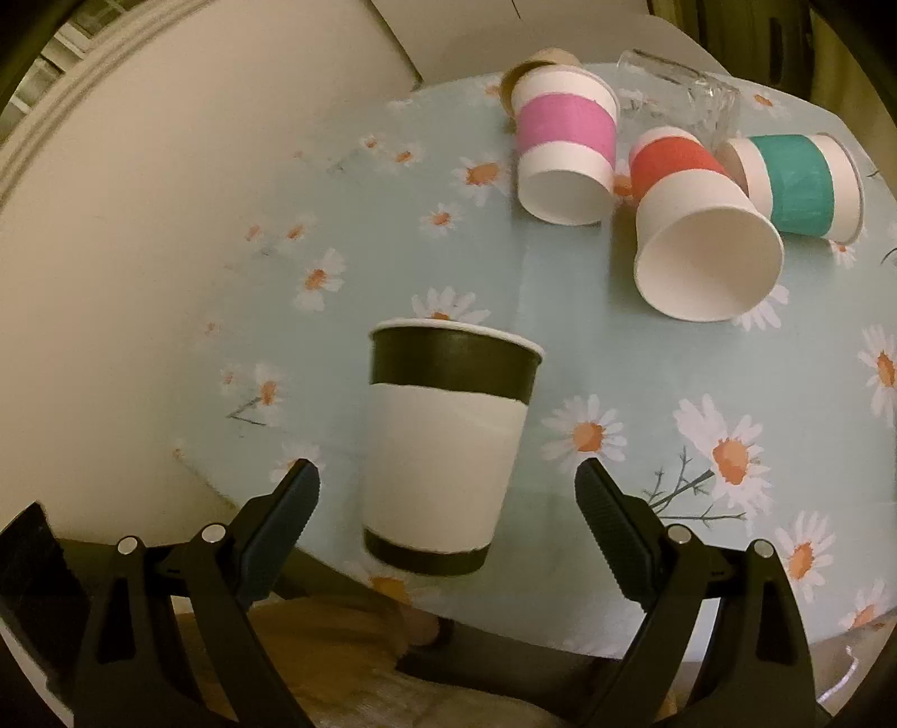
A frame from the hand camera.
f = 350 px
The span of the black-and-white cup at (449,385) from edge to edge is two inches.
